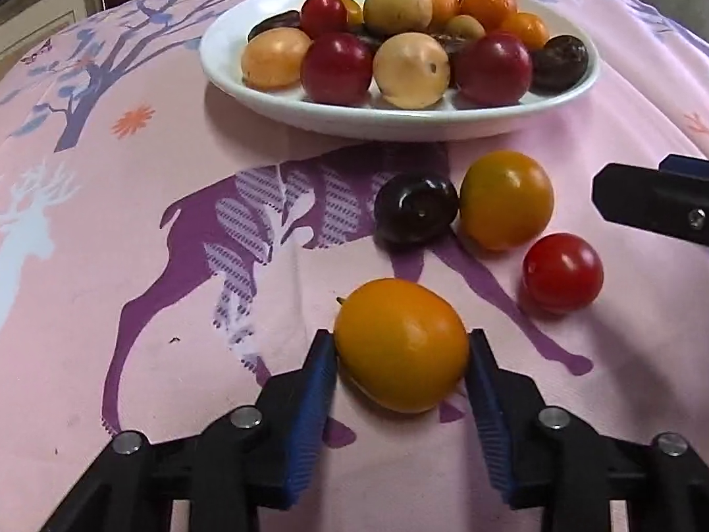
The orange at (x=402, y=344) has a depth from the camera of 10 cm.
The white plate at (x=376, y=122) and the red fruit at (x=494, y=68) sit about 7 cm from each other.
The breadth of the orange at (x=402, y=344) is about 4 cm.
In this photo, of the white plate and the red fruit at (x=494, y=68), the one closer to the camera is the white plate.
